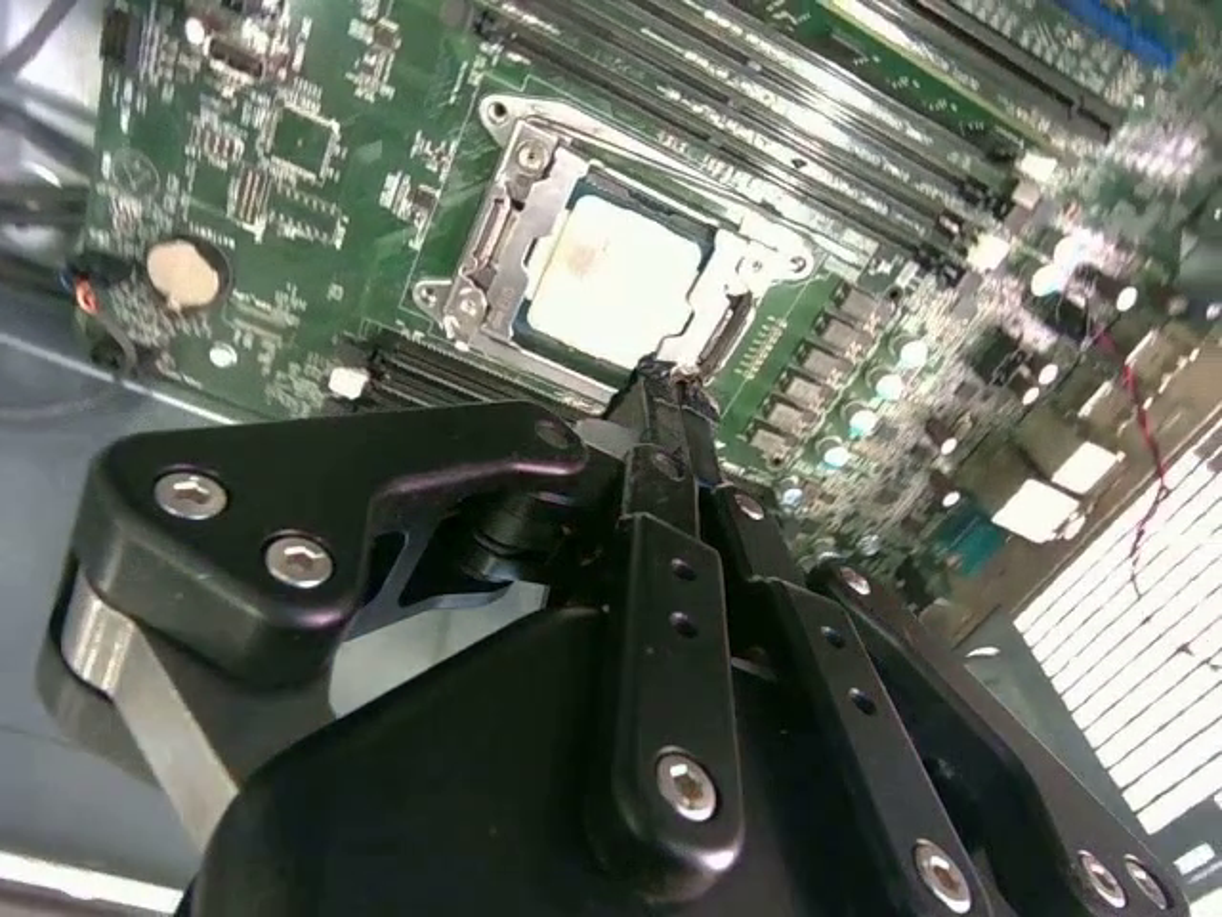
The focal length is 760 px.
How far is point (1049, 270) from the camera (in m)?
0.215
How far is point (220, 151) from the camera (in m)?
0.204
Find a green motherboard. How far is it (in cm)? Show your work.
Position in the image: (923, 163)
Opposite edges: (96, 283), (1184, 283)
Span in the image = 1184 - 96 = 1088 px
Physical span ≈ 31.6 cm
Distance from the camera = focal length × physical span / span in the image = 760 × 31.6 / 1088 = 22.1 cm
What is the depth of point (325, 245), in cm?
21.8
